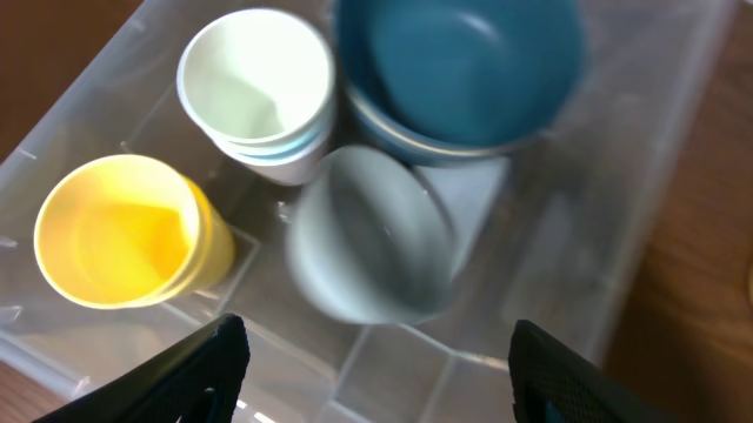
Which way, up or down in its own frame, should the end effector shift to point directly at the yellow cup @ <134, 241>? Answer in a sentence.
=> In the gripper's frame, pointing straight at the yellow cup @ <134, 241> requires the gripper to move down.
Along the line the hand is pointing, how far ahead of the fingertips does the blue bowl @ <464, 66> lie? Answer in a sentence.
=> Along the tool axis, the blue bowl @ <464, 66> sits beyond the tool tip by 26.6 centimeters.
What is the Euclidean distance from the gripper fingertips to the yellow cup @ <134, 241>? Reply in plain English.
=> Straight-line range from the fingertips to the yellow cup @ <134, 241>: 21.5 centimeters.
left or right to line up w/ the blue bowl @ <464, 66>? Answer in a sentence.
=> Aligning the TCP with the blue bowl @ <464, 66> requires a shift to the right.
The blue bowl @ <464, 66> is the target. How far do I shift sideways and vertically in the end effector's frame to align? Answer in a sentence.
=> Aligning the claw with the blue bowl @ <464, 66> in the gripper's frame takes 7.4 centimeters to the right and 4.8 centimeters up.
